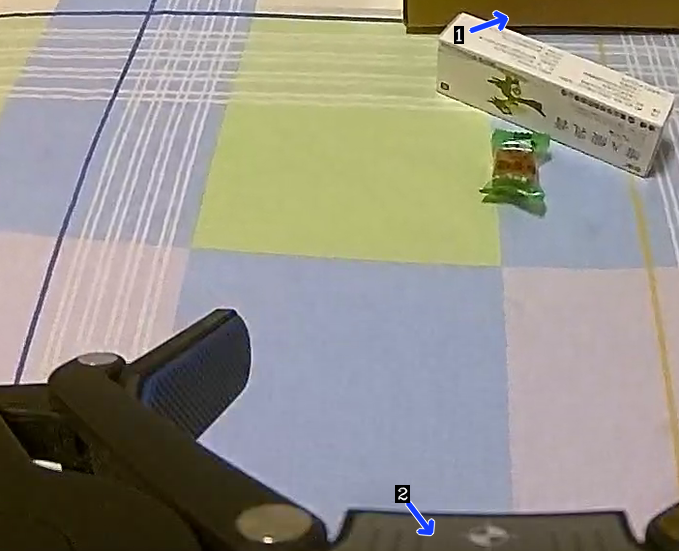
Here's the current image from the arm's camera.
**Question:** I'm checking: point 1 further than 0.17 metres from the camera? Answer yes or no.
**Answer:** Yes

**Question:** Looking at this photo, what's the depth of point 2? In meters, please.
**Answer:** 0.064

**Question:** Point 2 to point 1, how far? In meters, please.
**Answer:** 0.387

